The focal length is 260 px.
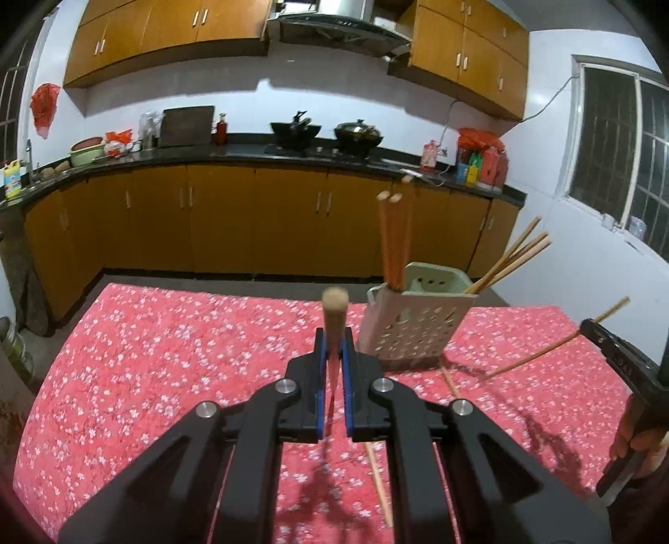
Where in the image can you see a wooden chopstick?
[335,319]

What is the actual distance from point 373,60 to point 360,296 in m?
1.761

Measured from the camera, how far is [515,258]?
0.255 metres

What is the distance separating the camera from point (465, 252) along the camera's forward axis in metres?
1.743

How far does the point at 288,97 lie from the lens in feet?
4.903

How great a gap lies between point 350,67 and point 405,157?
33.12 inches

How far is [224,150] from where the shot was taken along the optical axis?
127.4cm

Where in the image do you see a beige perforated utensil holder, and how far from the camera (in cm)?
(411, 323), 30.4 cm

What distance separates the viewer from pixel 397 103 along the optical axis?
1629mm

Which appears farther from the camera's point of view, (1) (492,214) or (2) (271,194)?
(1) (492,214)

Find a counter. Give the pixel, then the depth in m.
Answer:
[251,154], 1.209 m

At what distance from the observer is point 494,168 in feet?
5.292

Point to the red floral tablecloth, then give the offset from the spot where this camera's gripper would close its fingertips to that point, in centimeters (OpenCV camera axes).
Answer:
[167, 359], offset (-23.3, 8.7, 16.2)

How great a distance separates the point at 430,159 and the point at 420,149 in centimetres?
13.5

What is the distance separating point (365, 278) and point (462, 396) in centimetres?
140.9

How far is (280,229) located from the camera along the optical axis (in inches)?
55.87

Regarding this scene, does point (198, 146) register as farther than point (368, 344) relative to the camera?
Yes

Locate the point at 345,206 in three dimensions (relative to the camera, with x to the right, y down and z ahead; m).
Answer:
(0.068, -0.373, 1.418)

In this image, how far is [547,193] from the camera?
1.350m

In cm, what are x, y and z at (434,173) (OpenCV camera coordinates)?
(71.9, -70.7, 164.0)

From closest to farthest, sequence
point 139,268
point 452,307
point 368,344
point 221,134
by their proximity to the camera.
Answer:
point 452,307 → point 368,344 → point 139,268 → point 221,134
